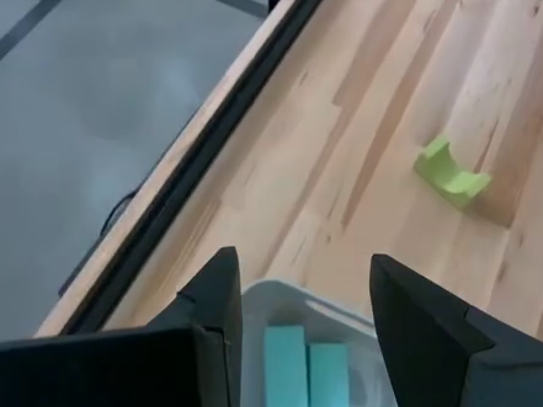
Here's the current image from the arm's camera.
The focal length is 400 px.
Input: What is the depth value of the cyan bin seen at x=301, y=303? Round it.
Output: I'd estimate 28 centimeters.
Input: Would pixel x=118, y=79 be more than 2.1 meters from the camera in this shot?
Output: No.
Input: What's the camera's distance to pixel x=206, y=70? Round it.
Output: Roughly 152 centimeters.
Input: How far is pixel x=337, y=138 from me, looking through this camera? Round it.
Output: 39 centimeters.
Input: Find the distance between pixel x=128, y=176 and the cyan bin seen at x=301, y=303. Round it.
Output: About 120 centimeters, straight-line.
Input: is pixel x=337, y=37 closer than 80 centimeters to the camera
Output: Yes.
